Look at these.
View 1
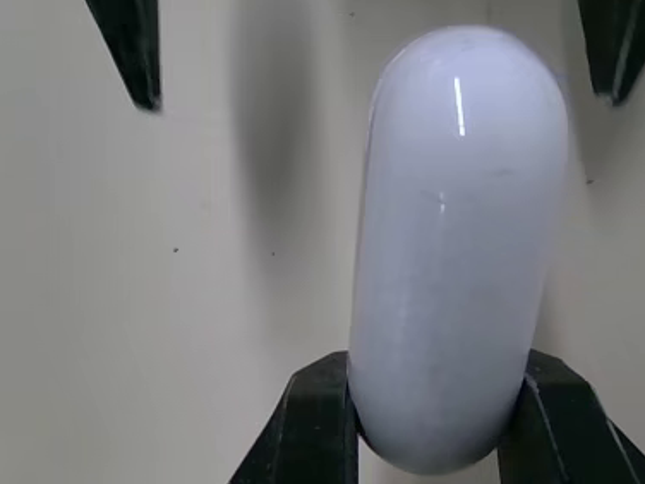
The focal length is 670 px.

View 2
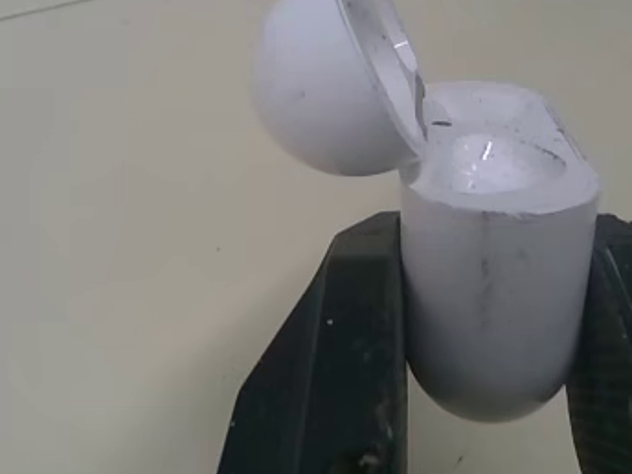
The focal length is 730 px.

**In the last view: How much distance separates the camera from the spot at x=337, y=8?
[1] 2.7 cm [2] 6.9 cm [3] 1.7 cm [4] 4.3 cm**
2

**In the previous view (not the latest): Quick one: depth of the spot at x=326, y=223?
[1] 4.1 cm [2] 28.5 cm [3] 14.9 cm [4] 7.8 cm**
3

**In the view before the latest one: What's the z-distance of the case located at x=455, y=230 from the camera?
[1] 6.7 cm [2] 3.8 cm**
1

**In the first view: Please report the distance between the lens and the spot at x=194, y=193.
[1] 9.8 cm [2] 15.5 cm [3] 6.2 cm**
2

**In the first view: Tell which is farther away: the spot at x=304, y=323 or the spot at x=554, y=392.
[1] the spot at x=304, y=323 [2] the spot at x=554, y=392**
1

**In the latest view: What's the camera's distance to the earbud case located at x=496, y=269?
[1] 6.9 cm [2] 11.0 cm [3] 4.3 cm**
1

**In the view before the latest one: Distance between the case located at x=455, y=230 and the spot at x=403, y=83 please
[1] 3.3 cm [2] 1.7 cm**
2

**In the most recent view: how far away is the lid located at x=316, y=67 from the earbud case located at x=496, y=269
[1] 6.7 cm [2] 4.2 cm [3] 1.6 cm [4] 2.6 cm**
4

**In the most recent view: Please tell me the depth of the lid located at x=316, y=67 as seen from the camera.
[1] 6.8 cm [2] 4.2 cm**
1

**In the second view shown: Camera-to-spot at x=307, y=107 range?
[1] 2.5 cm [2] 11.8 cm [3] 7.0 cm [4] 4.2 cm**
3

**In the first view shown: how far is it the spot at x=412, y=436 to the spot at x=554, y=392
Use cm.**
1.7 cm

